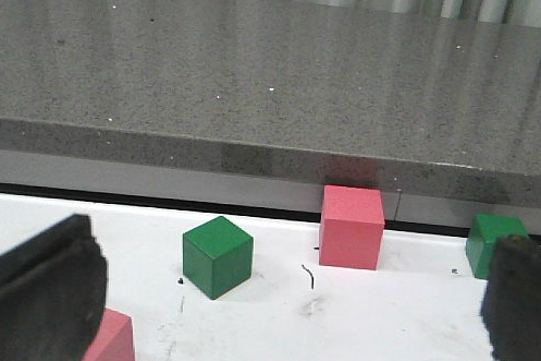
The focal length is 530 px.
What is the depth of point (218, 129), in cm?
58.5
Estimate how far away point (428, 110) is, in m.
0.685
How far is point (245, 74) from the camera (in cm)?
73.1
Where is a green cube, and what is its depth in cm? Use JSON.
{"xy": [218, 249], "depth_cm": 48.0}
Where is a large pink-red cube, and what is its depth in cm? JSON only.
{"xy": [352, 227], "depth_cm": 52.1}
